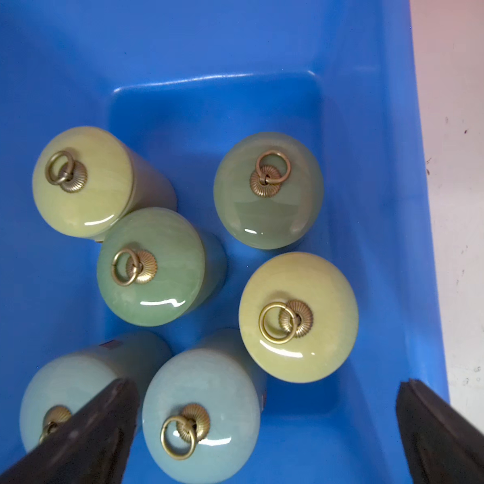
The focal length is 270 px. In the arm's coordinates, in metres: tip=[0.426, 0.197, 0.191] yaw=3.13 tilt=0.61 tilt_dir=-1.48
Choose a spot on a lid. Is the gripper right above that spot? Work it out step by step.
Lid: at (299, 286)
Where the gripper would land: (282, 347)
Offset right in the picture ≈ 0.012 m
Offset up in the picture ≈ 0.035 m
Picture right, in the arm's axes = (cos(yaw), sin(yaw)) = (cos(3.13), sin(3.13)) = (-1.000, 0.012)
Picture up, in the arm's axes = (-sin(yaw), cos(yaw)) = (-0.012, -1.000)
Move = offset right × picture right + offset up × picture up = 0.012 × (-1.000, 0.012) + 0.035 × (-0.012, -1.000) = (-0.012, -0.035) m
New position = tip + move = (0.426, 0.197) + (-0.012, -0.035) = (0.414, 0.162) m
Distance to move = √((-0.012)² + (-0.035)²) = 0.037 m
Lined up (within 0.02 m)? 0.037 ≥ 0.02, so no
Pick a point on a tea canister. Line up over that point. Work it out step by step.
Tea canister: at (92, 180)
Where the gripper would land: (282, 347)
Offset right in the picture ≈ -0.141 m
Offset up in the picture ≈ 0.105 m
Picture right, in the arm's axes = (cos(yaw), sin(yaw)) = (cos(3.13), sin(3.13)) = (-1.000, 0.012)
Picture up, in the arm's axes = (-sin(yaw), cos(yaw)) = (-0.012, -1.000)
Move = offset right × picture right + offset up × picture up = -0.141 × (-1.000, 0.012) + 0.105 × (-0.012, -1.000) = (0.140, -0.107) m
New position = tip + move = (0.426, 0.197) + (0.140, -0.107) = (0.566, 0.090) m
Distance to move = √(0.140² + (-0.107)²) = 0.176 m
Lined up before moving (within 0.02 m)? 0.176 ≥ 0.02, so no
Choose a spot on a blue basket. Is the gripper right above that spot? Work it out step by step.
Blue basket: at (189, 74)
Where the gripper would land: (282, 347)
Offset right in the picture ≈ -0.108 m
Offset up in the picture ≈ 0.250 m
Picture right, in the arm's axes = (cos(yaw), sin(yaw)) = (cos(3.13), sin(3.13)) = (-1.000, 0.012)
Picture up, in the arm's axes = (-sin(yaw), cos(yaw)) = (-0.012, -1.000)
Move = offset right × picture right + offset up × picture up = -0.108 × (-1.000, 0.012) + 0.250 × (-0.012, -1.000) = (0.105, -0.251) m
New position = tip + move = (0.426, 0.197) + (0.105, -0.251) = (0.531, -0.054) m
Distance to move = √(0.105² + (-0.251)²) = 0.272 m
Lined up (within 0.02 m)? 0.272 ≥ 0.02, so no
